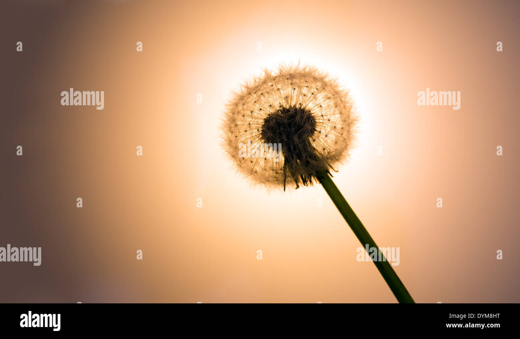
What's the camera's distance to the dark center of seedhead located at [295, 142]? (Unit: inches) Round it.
about 4 inches
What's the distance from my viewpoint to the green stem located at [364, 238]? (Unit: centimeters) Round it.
about 11 centimeters
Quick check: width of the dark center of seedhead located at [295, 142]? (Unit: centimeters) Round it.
about 2 centimeters
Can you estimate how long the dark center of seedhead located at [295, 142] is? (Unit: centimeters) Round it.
about 3 centimeters
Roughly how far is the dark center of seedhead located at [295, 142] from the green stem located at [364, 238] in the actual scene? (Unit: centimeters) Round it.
about 4 centimeters
